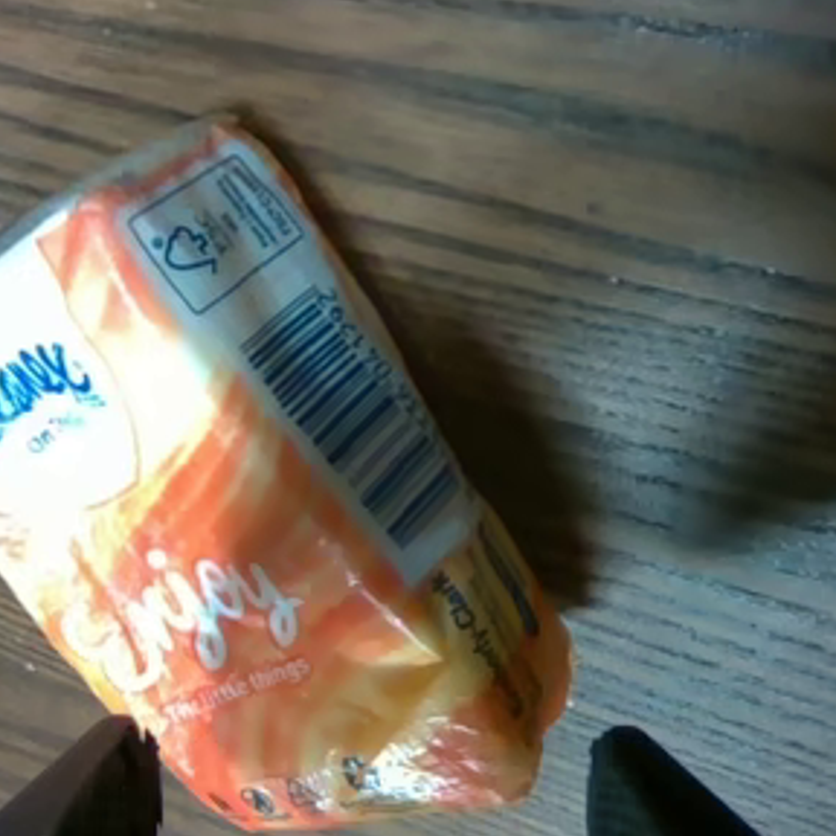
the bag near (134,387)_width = 7.3 centimetres
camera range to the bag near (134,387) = 9.1 centimetres
